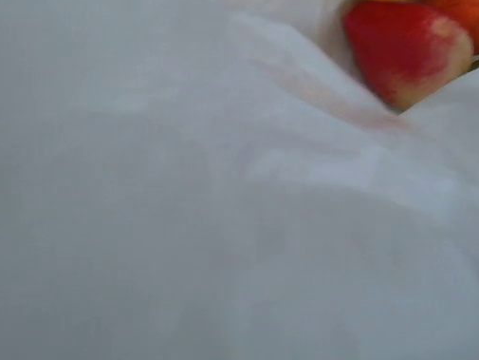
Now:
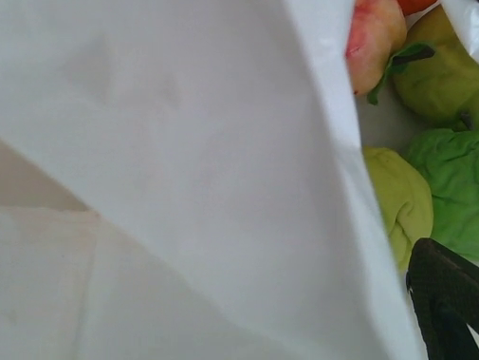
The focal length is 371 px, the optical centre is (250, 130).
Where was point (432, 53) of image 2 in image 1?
moved
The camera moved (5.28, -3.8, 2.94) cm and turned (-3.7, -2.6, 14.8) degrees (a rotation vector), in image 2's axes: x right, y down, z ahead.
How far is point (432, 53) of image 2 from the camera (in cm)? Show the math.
In image 1: it moved, so can't triangulate
Depth ≈ 18.0 cm
